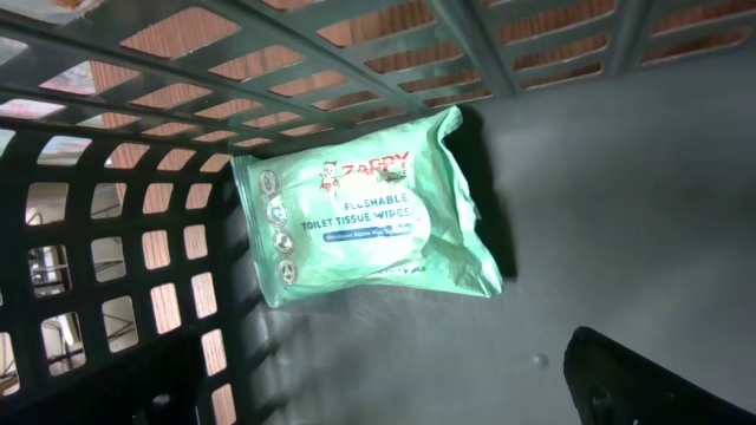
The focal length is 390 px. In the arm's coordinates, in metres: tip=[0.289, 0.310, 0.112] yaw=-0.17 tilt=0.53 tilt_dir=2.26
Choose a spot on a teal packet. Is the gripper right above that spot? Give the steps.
Teal packet: at (360, 211)
Spot straight below the gripper: (447, 275)
Gap right in the picture: about -0.039 m
Gap up in the picture: about 0.025 m
Picture right, in the arm's axes = (cos(yaw), sin(yaw)) = (cos(-0.17), sin(-0.17)) = (0.986, -0.169)
Picture up, in the arm's axes = (-sin(yaw), cos(yaw)) = (0.169, 0.986)
Move = gap right * picture right + gap up * picture up = -0.039 * (0.986, -0.169) + 0.025 * (0.169, 0.986) = (-0.034, 0.031) m
Target = tip + move = (0.289, 0.310) + (-0.034, 0.031) = (0.255, 0.341) m
Distance to move = sqrt((-0.034)^2 + 0.031^2) = 0.046 m
Lined up (within 0.02 m)? 0.046 >= 0.02, so no
